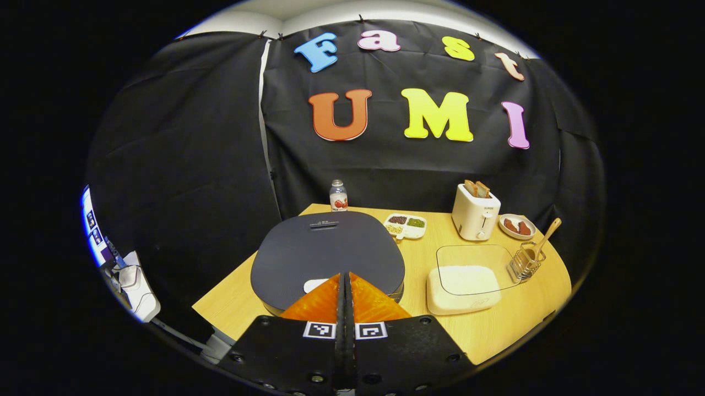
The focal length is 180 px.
Of the small bottle seen at [339, 197] and the white rice box seen at [464, 286], which sits deeper in the scene?
the small bottle
Of the two, point [369, 243] and the white toaster seen at [475, 212], which one is farther back?
the white toaster seen at [475, 212]
camera to point [211, 250] distance pls
In cm, please.
approximately 63.3 cm
Between the white toaster seen at [475, 212] and the white rice box seen at [464, 286], how far is it (cm)?
approximately 25.6 cm
Point [363, 161] is how far from the camera (cm)?
approximately 77.9 cm
